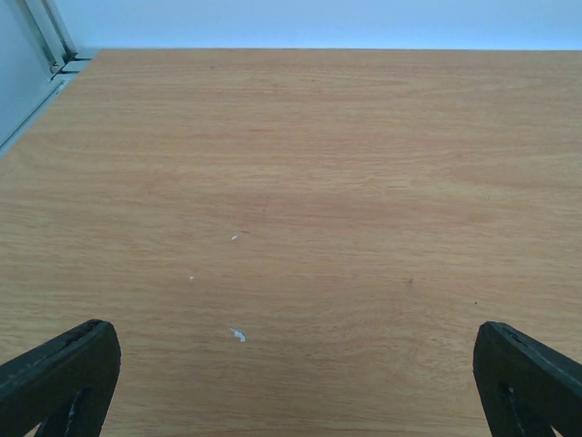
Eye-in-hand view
In this image, the depth of pixel (352, 93) is roughly 32.7 centimetres.
In this image, the depth of pixel (77, 217) is roughly 24.0 centimetres.
In this image, the depth of pixel (6, 79) is roughly 37.4 centimetres.
In this image, the depth of pixel (536, 123) is roughly 29.0 centimetres.
In this image, the depth of pixel (61, 402) is roughly 7.5 centimetres.
In this image, the depth of pixel (291, 421) is roughly 15.8 centimetres.
Measured point to point, pixel (535, 148) and pixel (352, 93) are 14.8 centimetres apart.
From the lens, pixel (535, 148) is about 27.1 centimetres away.
